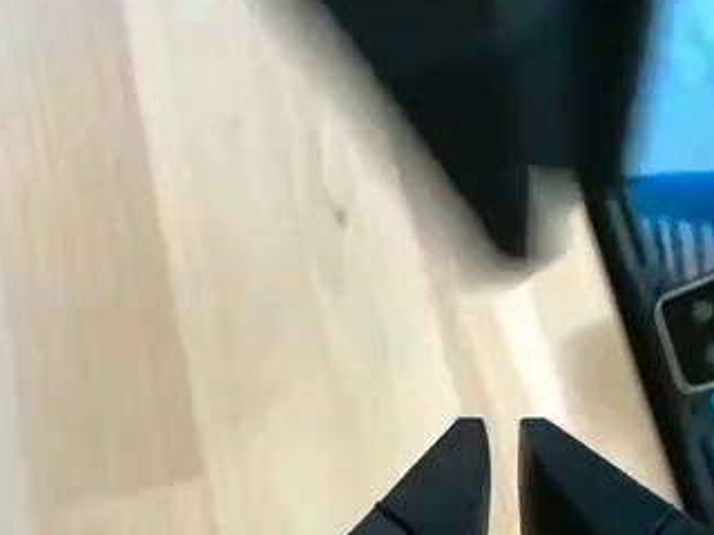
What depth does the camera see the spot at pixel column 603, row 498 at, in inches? 2.9
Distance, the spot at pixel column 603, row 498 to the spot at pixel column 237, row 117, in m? 0.231
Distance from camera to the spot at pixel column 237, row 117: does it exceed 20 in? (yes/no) no
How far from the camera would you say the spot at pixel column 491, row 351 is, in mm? 280
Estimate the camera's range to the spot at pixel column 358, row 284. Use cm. 26.9
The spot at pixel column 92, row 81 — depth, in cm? 26.1
